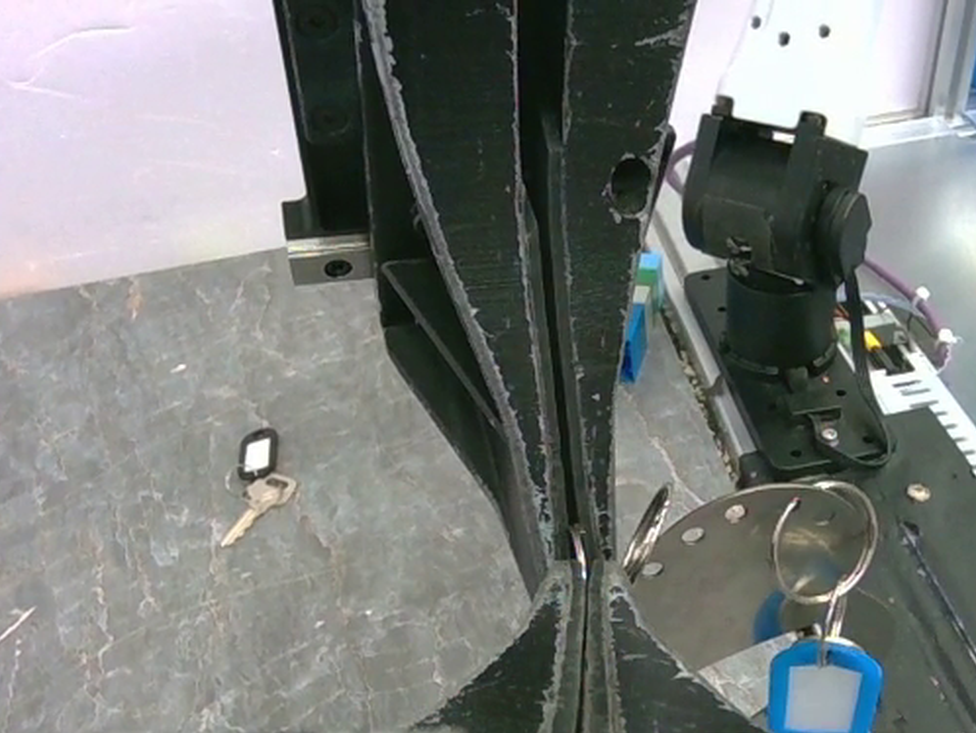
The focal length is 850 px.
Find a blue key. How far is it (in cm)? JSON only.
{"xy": [826, 675], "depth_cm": 17.1}
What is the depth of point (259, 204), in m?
0.70
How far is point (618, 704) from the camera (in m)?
0.09
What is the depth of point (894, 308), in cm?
54.1
